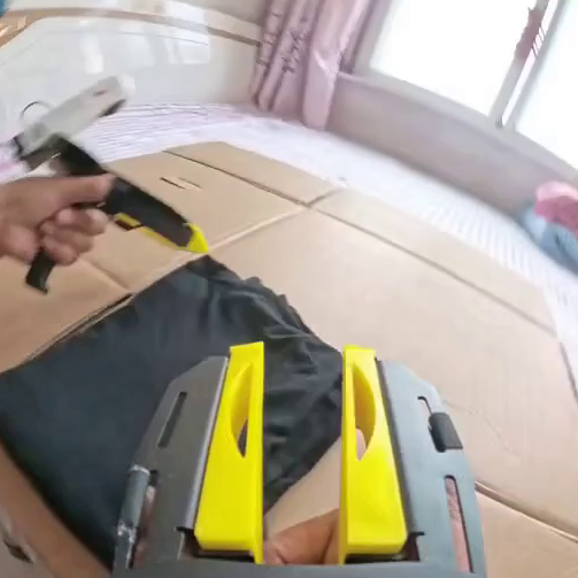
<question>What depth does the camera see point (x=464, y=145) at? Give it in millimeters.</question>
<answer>Maybe 1828 millimeters.</answer>
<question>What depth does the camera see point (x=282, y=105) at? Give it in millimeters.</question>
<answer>Maybe 2167 millimeters.</answer>
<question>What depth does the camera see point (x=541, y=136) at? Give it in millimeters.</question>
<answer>Maybe 1725 millimeters.</answer>
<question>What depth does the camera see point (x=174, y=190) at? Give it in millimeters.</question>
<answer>Maybe 737 millimeters.</answer>
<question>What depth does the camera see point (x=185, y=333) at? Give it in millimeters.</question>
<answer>Maybe 351 millimeters.</answer>
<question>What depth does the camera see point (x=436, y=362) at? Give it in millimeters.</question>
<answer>Maybe 436 millimeters.</answer>
